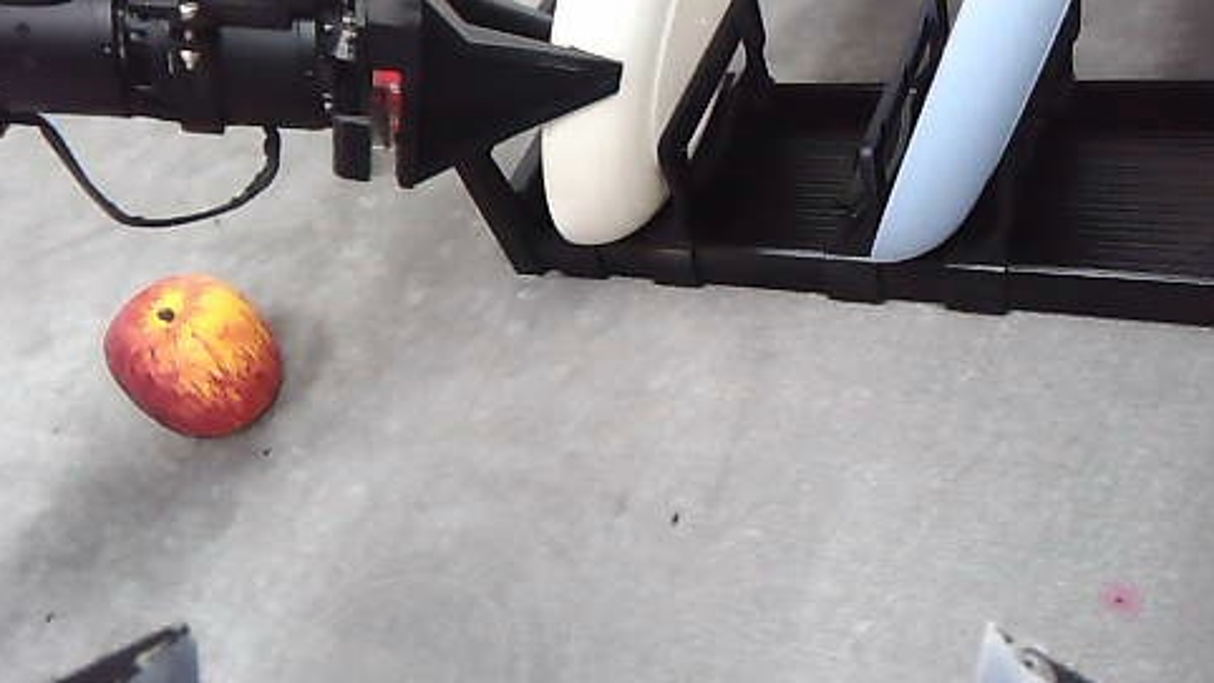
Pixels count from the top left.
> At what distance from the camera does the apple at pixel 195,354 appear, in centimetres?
50.8 centimetres
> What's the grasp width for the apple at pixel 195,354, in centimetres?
8.0 centimetres
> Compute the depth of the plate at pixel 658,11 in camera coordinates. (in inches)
15.6 inches
